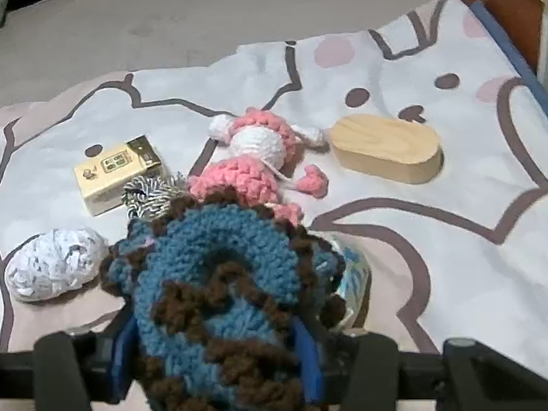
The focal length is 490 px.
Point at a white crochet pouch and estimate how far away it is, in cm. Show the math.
Pixel: (55, 264)
Opposite edges: (45, 232), (68, 293)
Apparent span = √((68 - 45)² + (293 - 232)²) = 65 px
True span ≈ 4.6 cm
Depth = focal length · true span / apparent span = 490 · 4.6 / 65 = 34.7 cm
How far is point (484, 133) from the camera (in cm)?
34.0
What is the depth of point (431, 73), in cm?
41.2
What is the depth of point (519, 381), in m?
0.07
